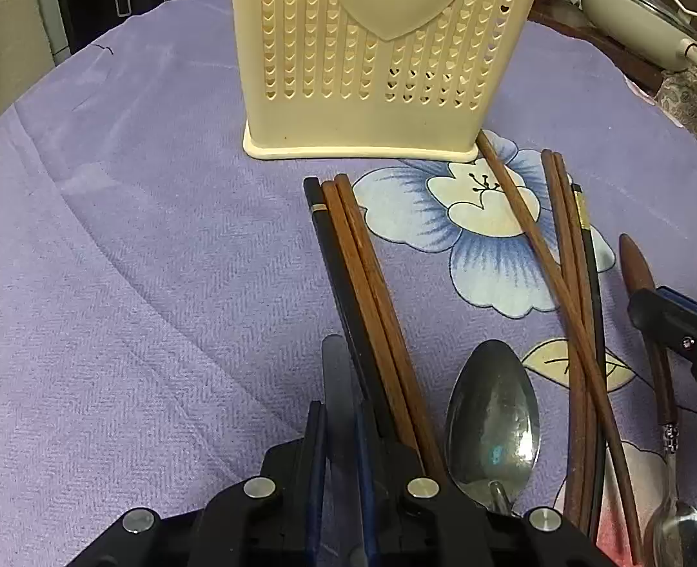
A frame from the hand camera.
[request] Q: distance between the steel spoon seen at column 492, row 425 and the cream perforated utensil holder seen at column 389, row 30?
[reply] Approx. 16.0 cm
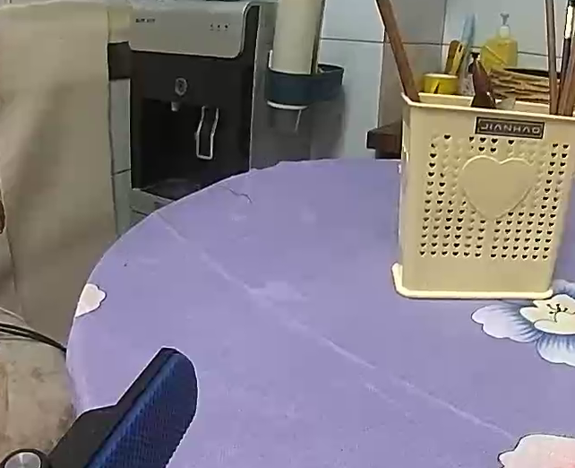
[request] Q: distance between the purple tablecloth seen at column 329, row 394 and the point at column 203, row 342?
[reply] Approx. 9.9 cm
